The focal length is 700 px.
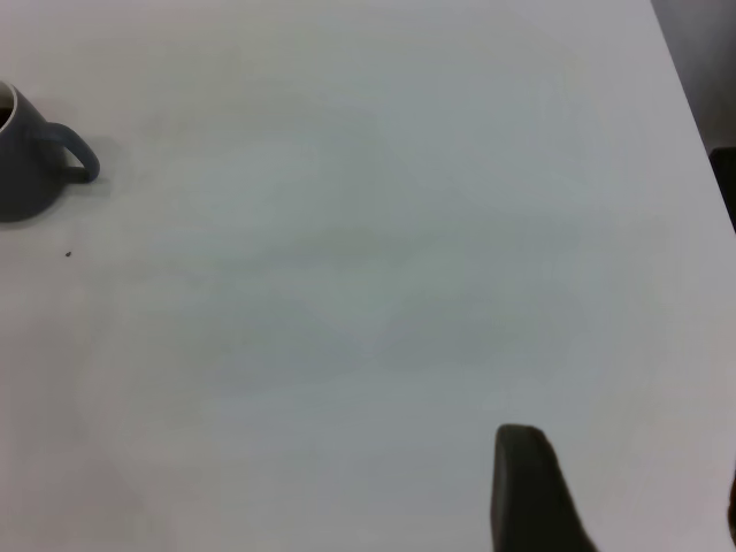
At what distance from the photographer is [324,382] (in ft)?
1.664

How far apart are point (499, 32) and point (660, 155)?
196 mm

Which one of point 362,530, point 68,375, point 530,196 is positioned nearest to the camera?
point 362,530

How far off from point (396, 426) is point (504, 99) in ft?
1.058

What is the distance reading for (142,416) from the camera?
497 mm

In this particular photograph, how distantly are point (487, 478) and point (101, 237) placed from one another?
35.5 cm

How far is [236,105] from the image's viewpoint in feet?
2.099

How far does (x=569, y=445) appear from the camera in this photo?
482 mm

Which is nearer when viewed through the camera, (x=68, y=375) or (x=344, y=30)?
(x=68, y=375)

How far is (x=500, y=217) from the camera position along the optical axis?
0.575m

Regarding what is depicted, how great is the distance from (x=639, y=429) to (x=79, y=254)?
44.3cm

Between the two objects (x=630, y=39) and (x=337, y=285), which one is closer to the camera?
(x=337, y=285)

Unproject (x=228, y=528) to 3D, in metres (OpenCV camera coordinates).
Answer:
(-0.087, 0.161, 0.459)

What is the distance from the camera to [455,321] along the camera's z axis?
0.530 meters

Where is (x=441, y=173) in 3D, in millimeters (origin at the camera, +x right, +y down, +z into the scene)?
(68, -93, 598)

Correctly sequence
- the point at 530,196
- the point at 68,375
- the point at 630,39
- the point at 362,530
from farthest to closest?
the point at 630,39, the point at 530,196, the point at 68,375, the point at 362,530

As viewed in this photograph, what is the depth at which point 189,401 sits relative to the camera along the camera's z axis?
502 millimetres

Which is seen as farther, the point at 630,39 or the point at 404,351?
the point at 630,39

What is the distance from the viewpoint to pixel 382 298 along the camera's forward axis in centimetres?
54.0

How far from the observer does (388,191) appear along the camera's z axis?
0.590 metres

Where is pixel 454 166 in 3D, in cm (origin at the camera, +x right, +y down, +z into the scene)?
(8.0, -10.0, 60.2)

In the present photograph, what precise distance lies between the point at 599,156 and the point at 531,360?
20.5 centimetres

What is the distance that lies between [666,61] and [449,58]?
0.201 metres
